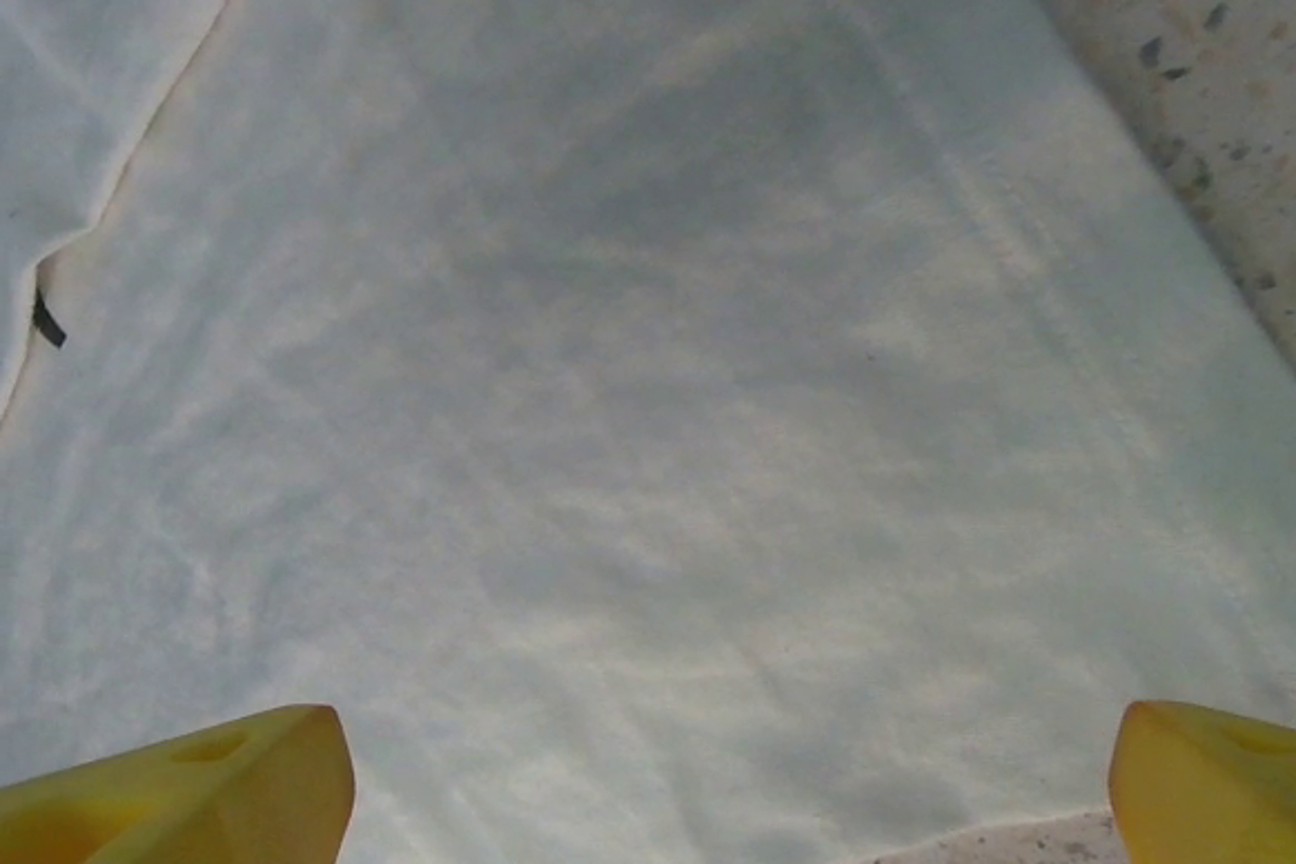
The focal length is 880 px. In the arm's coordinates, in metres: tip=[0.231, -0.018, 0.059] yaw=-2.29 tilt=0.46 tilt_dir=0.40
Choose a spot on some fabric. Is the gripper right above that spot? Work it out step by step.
Fabric: pixel (651, 361)
Where the gripper would land: (856, 568)
Error right in the image ≈ -0.035 m
Error up in the image ≈ 0.031 m
Image right, in the arm's axes = (cos(yaw), sin(yaw)) = (cos(-2.29), sin(-2.29)) = (-0.659, -0.752)
Image up, in the arm's axes = (-sin(yaw), cos(yaw)) = (0.752, -0.659)
Move = error right × image right + error up × image up = -0.035 × (-0.659, -0.752) + 0.031 × (0.752, -0.659) = (0.046, 0.006) m
New position = tip + move = (0.231, -0.018) + (0.046, 0.006) = (0.277, -0.012) m
Length of the move = √(0.046² + 0.006²) = 0.046 m
Lined up (within 0.02 m)? 0.046 ≥ 0.02, so no
